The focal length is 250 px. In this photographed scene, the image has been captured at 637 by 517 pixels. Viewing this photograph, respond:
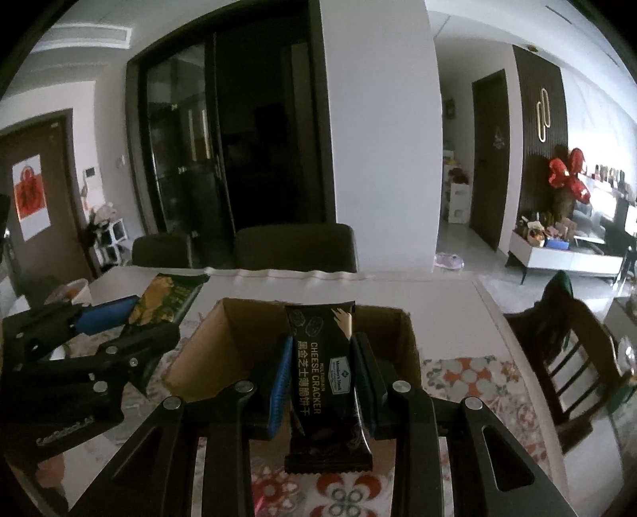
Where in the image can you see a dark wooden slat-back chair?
[569,366]

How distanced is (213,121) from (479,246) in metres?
2.90

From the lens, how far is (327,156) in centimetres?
120.0

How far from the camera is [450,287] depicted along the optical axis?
547 millimetres

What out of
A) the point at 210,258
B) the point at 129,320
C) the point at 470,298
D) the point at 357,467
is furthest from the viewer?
the point at 210,258

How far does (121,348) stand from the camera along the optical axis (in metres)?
0.09

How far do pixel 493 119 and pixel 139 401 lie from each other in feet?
11.40

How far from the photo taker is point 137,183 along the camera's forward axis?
1435 mm

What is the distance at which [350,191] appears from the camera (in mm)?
1282

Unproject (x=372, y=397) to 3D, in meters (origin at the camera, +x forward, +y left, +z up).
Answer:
(0.078, -0.018, -0.043)

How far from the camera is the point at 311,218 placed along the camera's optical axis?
5.133 ft

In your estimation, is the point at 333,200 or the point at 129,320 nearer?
the point at 129,320

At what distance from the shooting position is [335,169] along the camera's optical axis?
1.23 metres

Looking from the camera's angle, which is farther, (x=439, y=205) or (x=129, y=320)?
(x=439, y=205)

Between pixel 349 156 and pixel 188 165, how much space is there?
45.19 inches

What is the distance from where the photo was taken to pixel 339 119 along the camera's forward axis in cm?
108.7

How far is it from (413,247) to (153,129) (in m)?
2.07

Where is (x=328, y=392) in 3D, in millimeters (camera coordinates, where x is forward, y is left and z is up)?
(105, -3, -55)
